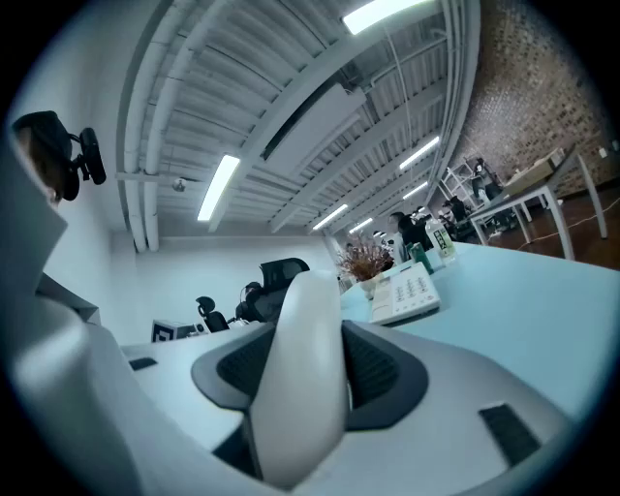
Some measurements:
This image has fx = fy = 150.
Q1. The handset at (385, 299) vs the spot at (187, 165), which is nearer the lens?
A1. The handset at (385, 299) sits closer.

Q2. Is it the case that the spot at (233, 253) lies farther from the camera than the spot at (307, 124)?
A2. yes

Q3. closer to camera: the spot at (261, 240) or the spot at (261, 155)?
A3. The spot at (261, 155), it seems.

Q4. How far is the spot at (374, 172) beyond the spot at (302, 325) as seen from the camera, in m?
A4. Estimated 3.34m.

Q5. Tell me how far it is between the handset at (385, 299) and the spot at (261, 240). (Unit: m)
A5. They're about 3.43m apart.

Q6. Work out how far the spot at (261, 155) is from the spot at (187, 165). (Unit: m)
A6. They're about 1.09m apart.

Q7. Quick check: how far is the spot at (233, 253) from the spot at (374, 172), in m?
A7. approx 3.92m

